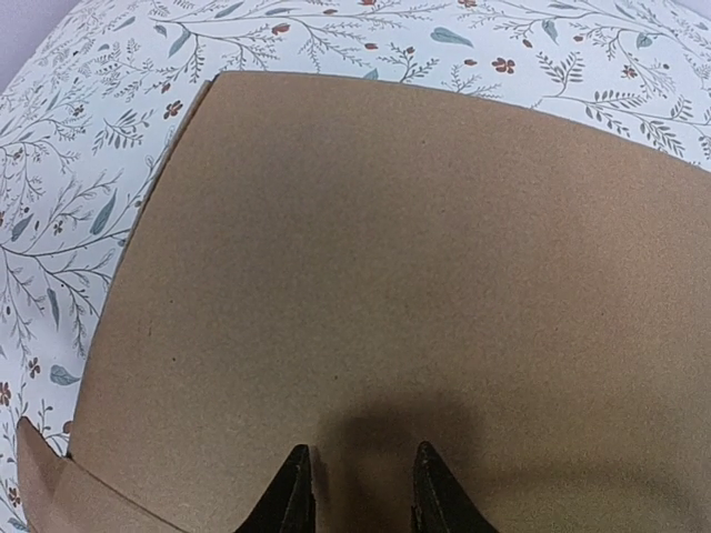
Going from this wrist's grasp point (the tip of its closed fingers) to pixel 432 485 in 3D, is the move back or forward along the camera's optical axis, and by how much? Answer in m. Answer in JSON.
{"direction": "back", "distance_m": 0.023}

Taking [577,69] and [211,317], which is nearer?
[211,317]

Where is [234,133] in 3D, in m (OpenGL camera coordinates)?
(-0.049, 0.052, -0.141)

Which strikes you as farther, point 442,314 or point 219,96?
point 219,96

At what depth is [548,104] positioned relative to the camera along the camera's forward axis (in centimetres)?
20.4

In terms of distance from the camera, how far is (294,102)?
142mm

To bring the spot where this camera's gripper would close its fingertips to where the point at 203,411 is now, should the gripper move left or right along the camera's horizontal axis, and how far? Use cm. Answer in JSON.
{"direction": "left", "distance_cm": 4.9}

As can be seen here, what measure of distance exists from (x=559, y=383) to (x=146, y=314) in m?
0.14

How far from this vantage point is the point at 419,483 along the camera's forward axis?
3.24 inches

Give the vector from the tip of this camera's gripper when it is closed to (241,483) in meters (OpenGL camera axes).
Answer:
(-0.035, -0.012, -0.003)

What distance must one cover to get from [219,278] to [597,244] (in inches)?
4.98

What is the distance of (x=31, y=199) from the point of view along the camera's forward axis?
0.24 meters

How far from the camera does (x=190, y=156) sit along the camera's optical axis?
0.14m

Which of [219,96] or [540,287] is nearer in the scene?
[540,287]

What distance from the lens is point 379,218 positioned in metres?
0.12

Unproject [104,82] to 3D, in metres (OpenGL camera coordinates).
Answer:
(-0.237, 0.170, -0.273)

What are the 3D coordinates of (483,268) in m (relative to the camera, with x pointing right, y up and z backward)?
(0.038, -0.001, -0.111)

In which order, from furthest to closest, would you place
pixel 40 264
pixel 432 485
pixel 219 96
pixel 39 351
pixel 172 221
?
pixel 40 264
pixel 39 351
pixel 219 96
pixel 172 221
pixel 432 485

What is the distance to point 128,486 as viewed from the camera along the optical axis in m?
0.10

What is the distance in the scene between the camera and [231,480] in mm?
97

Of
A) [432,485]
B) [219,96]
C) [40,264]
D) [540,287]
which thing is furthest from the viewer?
[40,264]

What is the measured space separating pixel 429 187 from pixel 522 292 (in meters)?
0.05

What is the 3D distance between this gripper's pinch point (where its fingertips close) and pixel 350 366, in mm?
27

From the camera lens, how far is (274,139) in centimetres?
13.7

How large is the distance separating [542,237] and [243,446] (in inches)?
4.46

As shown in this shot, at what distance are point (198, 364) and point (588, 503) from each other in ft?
0.42

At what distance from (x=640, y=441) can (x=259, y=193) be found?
0.499ft
